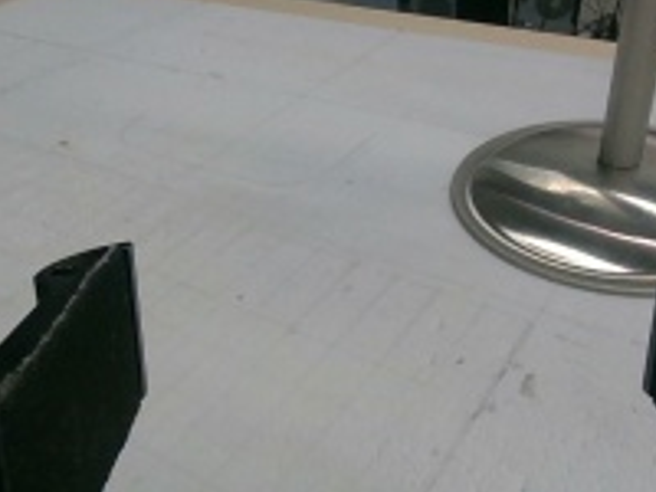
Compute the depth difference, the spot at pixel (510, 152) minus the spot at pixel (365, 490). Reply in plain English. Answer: It's 152 mm deeper.
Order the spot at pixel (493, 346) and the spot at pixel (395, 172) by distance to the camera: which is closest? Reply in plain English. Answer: the spot at pixel (493, 346)
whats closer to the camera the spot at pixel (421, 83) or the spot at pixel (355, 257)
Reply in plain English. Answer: The spot at pixel (355, 257).
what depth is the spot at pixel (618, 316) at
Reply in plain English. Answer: 270 mm or so.
